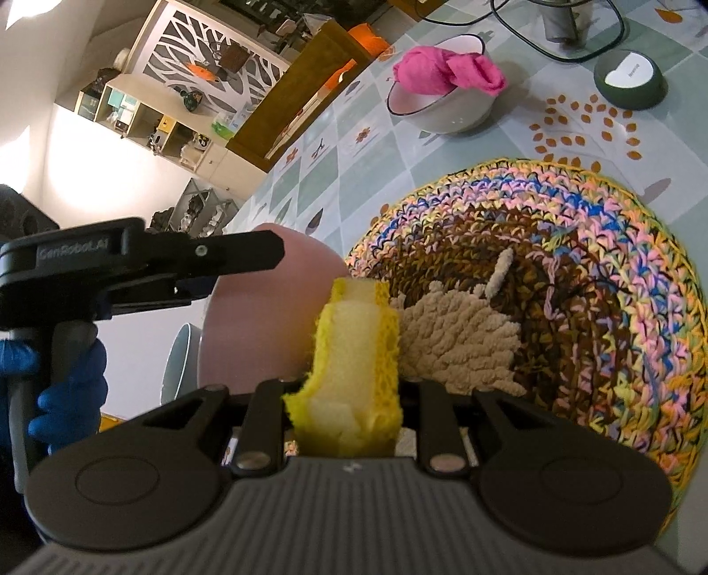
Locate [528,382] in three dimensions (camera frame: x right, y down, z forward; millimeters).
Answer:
(94, 50, 150)

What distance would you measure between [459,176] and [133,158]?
3009 mm

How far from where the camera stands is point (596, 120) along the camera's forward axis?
0.17m

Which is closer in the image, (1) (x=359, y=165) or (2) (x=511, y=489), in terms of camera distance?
(2) (x=511, y=489)

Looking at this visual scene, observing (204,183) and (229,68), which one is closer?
(229,68)

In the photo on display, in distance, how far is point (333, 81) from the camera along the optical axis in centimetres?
69.4

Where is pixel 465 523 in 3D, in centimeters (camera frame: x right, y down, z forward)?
(1.8, 3.7, 4.0)

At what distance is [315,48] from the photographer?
586 mm

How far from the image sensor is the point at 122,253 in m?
0.10

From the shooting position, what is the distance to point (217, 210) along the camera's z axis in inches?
107.48

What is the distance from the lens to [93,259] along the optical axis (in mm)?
99

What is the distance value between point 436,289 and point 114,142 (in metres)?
3.06

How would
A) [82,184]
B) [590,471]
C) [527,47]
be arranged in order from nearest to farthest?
[590,471] < [527,47] < [82,184]

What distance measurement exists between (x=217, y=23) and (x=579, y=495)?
9.169 feet

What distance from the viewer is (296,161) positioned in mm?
616

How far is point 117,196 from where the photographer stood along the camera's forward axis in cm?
252.3

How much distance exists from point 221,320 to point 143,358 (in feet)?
5.44

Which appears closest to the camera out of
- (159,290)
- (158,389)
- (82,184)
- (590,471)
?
(590,471)

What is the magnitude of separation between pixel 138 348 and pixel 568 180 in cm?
180.2

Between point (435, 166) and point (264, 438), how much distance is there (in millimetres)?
289

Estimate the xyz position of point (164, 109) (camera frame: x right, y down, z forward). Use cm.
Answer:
(-143.9, -139.5, 201.8)

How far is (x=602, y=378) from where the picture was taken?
120 millimetres

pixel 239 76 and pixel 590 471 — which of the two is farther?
pixel 239 76
